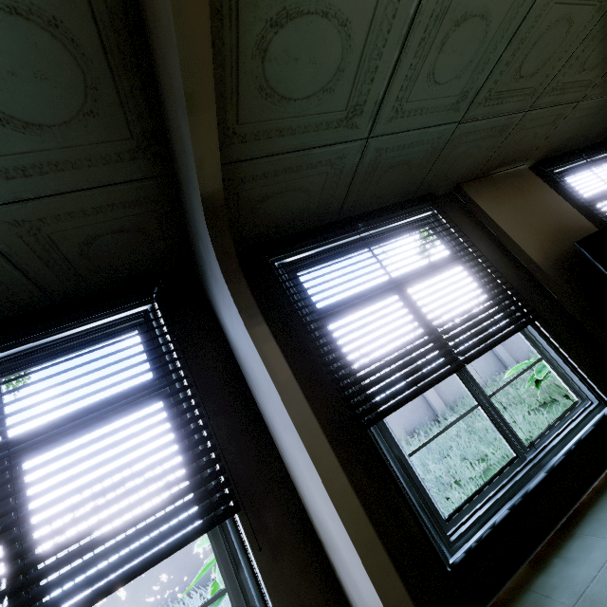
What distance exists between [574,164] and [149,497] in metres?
6.41

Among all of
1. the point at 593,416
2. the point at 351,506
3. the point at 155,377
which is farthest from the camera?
the point at 593,416

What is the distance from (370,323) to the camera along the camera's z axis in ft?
8.00

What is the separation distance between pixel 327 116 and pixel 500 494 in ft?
8.86

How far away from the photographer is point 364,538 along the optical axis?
1117 millimetres

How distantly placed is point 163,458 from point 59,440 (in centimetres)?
62

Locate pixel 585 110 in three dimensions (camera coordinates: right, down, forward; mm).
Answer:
(3354, -2294, 3607)

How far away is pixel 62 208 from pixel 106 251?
39 centimetres

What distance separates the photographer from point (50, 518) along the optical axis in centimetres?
155

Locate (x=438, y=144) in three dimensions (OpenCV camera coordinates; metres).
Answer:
(1.20, -1.41, 2.70)

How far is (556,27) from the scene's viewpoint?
221 centimetres

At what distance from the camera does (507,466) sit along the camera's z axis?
2.18m

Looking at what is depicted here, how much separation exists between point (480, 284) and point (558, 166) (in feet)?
9.69

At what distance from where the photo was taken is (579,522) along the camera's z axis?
1.95 m

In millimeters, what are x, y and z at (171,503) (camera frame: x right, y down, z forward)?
(-720, 1086, 1651)

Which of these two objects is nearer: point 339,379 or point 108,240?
point 108,240

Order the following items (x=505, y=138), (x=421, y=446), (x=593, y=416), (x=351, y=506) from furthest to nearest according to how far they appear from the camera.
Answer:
(x=505, y=138) → (x=593, y=416) → (x=421, y=446) → (x=351, y=506)

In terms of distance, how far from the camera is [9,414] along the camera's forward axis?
1719 mm

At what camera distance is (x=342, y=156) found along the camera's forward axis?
2230 mm

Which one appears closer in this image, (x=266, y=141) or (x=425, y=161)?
(x=266, y=141)

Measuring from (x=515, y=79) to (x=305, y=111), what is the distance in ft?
6.50

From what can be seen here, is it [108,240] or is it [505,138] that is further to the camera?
[505,138]

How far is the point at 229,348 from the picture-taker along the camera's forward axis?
2193mm
